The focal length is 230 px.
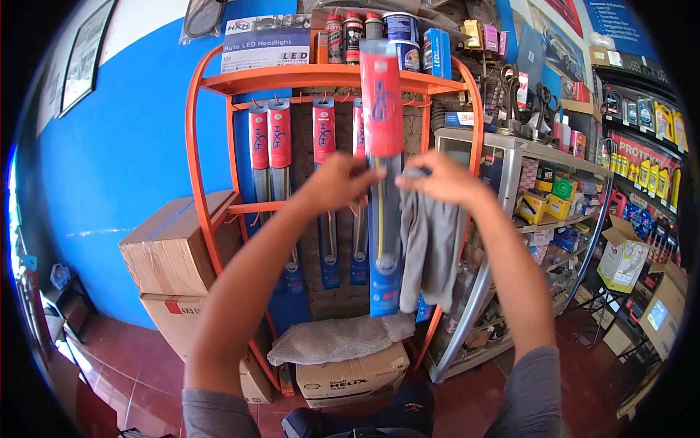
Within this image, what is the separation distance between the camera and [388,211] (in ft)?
1.287

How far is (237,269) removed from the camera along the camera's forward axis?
0.226 meters

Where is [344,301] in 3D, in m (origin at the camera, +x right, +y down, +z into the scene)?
(-0.043, 0.402, 1.027)

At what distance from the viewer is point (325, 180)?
1.004 ft

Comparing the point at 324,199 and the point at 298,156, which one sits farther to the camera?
the point at 298,156

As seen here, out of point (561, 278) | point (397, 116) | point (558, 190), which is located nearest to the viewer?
point (397, 116)

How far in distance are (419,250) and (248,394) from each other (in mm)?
929

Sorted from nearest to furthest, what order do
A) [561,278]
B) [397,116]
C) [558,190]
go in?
[397,116], [558,190], [561,278]

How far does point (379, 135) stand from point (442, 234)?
0.665 feet

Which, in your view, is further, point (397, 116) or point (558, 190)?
point (558, 190)

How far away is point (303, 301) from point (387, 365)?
485 mm

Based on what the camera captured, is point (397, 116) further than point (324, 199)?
Yes

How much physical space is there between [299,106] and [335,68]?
25.6 centimetres

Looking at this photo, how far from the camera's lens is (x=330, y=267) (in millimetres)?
844

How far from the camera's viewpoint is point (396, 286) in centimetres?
45.3

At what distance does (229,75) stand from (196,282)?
0.484 m

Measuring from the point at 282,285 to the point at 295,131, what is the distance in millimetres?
577

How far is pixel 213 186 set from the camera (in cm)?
68.3

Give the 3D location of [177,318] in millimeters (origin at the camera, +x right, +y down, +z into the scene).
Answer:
(-469, 267, 416)

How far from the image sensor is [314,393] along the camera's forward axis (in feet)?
2.118

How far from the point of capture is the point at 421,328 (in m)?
0.978

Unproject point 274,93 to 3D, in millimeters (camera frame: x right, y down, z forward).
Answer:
(-246, -389, 589)

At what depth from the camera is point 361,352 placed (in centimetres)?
67.3
